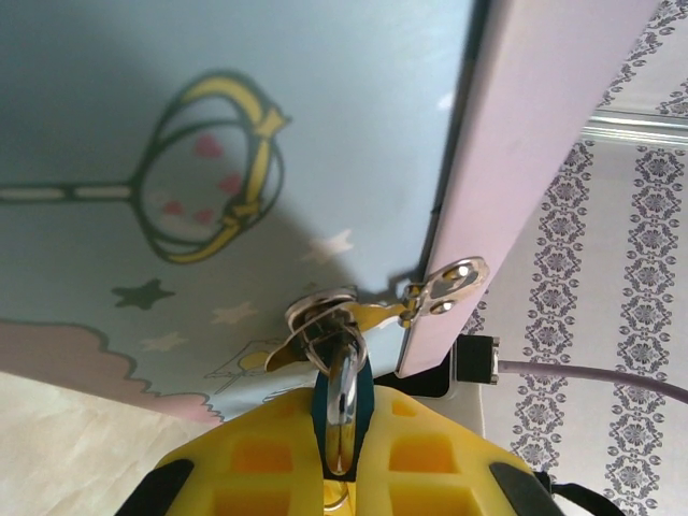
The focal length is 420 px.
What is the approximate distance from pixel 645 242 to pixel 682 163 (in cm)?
14.3

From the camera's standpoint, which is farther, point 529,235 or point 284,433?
point 529,235

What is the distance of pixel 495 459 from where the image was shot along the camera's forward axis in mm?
65

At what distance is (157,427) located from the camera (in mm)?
216

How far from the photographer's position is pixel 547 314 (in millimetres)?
667

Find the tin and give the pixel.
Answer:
(215, 129)

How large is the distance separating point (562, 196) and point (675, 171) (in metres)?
0.177

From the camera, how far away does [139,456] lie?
8.03 inches

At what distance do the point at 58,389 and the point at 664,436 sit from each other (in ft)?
2.539

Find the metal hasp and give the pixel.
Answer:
(323, 314)

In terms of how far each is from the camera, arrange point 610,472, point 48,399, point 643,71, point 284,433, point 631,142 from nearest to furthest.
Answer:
point 284,433 → point 48,399 → point 643,71 → point 610,472 → point 631,142

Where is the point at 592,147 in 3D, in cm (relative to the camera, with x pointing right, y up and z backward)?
(42.7, 19.0, -69.9)

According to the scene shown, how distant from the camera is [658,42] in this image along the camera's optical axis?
0.523 meters

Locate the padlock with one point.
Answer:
(344, 392)

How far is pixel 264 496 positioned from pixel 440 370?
0.155 meters

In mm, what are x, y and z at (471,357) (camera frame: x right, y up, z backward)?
(65, -46, -203)

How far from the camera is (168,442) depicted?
0.750 feet

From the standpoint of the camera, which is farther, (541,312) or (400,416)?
(541,312)

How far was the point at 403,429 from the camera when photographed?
0.074 meters

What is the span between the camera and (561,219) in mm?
688
